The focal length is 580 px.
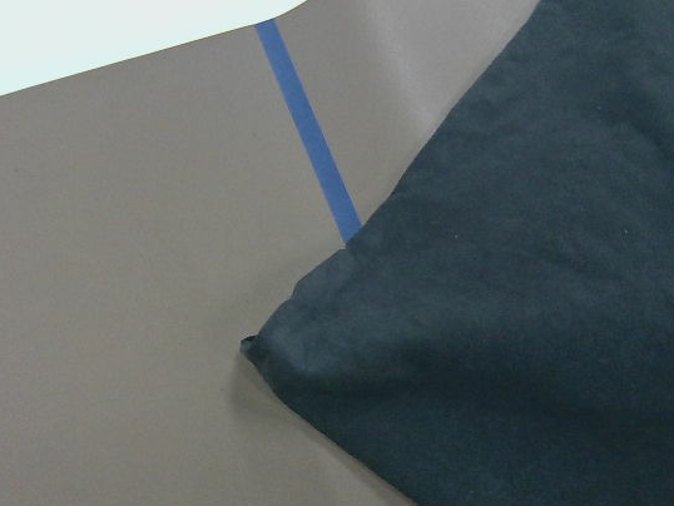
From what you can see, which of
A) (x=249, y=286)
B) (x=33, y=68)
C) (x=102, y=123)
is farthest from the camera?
(x=33, y=68)

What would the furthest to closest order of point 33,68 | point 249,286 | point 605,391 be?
point 33,68 → point 249,286 → point 605,391

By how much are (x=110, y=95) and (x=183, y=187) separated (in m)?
0.060

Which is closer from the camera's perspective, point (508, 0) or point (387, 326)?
point (387, 326)

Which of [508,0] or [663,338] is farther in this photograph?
[508,0]

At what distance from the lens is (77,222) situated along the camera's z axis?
257 mm

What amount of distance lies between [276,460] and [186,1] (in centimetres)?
25.0

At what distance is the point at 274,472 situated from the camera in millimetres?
221

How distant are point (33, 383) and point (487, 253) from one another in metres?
0.191

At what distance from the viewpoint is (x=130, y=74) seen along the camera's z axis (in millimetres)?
283

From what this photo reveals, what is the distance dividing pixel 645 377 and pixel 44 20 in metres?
0.335

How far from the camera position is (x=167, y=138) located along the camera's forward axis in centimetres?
27.1

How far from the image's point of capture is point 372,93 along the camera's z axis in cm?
28.1

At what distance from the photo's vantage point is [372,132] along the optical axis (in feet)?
0.897

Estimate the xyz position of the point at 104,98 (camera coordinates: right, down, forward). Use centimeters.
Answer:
(-10.9, -7.2, 27.8)

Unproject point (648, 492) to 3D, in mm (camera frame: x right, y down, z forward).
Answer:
(118, 91, 214)

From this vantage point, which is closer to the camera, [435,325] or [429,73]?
[435,325]

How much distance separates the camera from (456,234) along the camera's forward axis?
0.809ft

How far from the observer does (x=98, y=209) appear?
259 millimetres

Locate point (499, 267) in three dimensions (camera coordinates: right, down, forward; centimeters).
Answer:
(6.7, 0.6, 23.8)

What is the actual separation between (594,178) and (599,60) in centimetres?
7.0

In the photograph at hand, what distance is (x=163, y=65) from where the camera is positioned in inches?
11.23

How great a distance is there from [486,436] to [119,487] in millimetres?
141
